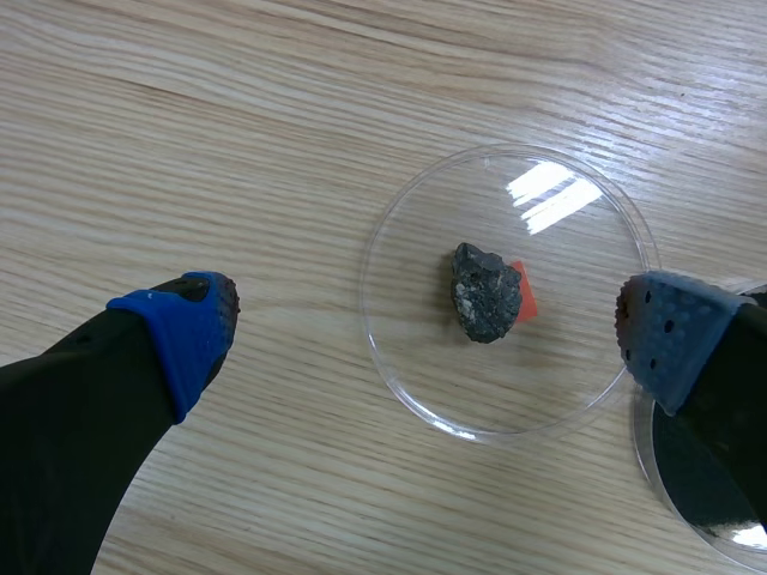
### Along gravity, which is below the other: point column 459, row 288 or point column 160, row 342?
point column 459, row 288

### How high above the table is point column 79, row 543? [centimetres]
9.6 cm

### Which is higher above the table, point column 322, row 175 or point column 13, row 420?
point column 13, row 420

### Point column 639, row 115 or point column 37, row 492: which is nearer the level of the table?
point column 639, row 115

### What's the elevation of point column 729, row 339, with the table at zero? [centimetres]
8.1 cm

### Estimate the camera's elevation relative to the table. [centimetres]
16.1 cm

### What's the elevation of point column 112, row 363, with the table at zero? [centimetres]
9.0 cm

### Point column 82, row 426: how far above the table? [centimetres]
9.6 cm

